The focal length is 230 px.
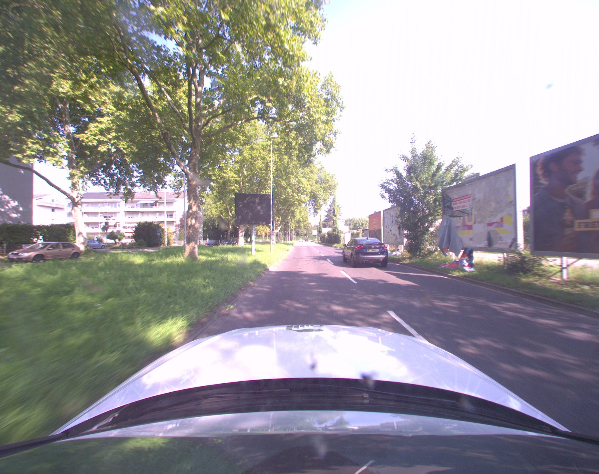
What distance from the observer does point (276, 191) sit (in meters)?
35.0

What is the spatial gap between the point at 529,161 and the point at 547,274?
10.4 ft

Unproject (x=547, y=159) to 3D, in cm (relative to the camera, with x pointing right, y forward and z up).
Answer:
(661, 608, 204)

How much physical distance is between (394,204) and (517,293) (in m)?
11.5

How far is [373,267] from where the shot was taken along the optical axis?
35.7 feet

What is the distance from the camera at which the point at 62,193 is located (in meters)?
21.0

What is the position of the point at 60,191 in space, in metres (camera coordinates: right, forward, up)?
(-21.27, 20.76, 3.96)

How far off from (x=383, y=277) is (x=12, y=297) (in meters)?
9.26

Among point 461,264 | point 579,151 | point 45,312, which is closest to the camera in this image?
point 45,312

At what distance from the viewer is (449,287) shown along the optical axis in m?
6.36

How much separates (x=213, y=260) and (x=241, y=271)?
3165 mm

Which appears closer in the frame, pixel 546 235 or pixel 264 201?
pixel 546 235

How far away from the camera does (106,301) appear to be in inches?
157

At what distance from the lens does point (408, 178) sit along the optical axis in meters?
12.8

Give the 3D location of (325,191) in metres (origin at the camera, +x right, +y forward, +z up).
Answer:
(3.99, 35.09, 6.82)

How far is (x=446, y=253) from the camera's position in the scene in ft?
34.4

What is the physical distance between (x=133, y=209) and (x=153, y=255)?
198 ft

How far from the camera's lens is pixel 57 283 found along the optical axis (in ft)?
18.0

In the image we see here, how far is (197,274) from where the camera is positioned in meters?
6.76

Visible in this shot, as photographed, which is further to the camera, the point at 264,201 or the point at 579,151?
the point at 264,201

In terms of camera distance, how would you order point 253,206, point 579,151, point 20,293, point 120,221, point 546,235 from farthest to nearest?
1. point 120,221
2. point 253,206
3. point 546,235
4. point 579,151
5. point 20,293

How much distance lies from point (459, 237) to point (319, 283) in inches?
263

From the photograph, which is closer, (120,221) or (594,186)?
(594,186)
